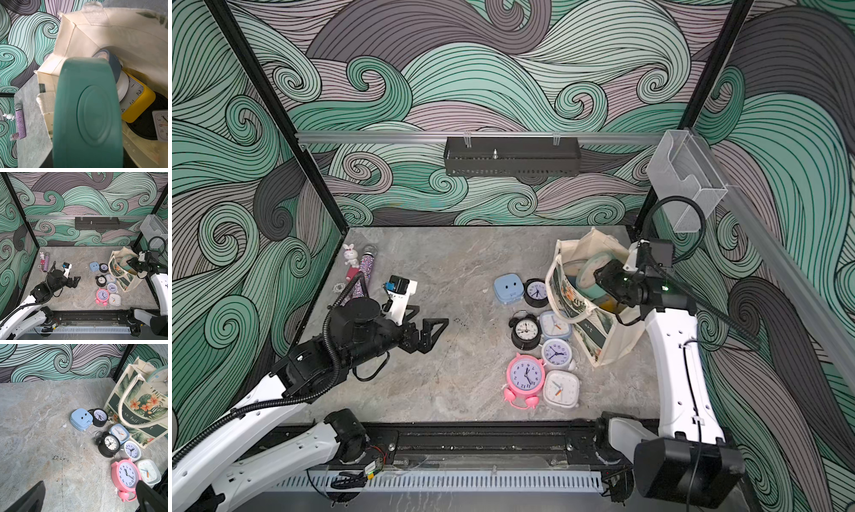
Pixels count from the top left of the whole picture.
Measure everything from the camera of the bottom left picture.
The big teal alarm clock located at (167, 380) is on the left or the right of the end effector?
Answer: Right.
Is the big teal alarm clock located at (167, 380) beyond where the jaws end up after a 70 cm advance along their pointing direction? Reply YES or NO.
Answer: NO.
